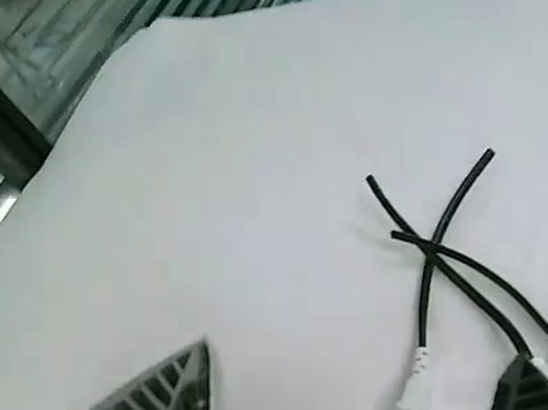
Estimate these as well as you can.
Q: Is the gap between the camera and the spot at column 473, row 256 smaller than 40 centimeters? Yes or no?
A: yes
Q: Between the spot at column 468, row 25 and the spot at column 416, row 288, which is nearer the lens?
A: spot at column 416, row 288
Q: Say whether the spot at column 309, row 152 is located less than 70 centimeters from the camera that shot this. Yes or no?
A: yes
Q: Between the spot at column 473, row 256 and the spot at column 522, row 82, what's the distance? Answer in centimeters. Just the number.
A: 12.3
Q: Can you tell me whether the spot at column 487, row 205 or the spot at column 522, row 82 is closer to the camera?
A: spot at column 487, row 205
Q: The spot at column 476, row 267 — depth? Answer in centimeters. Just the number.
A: 29.2
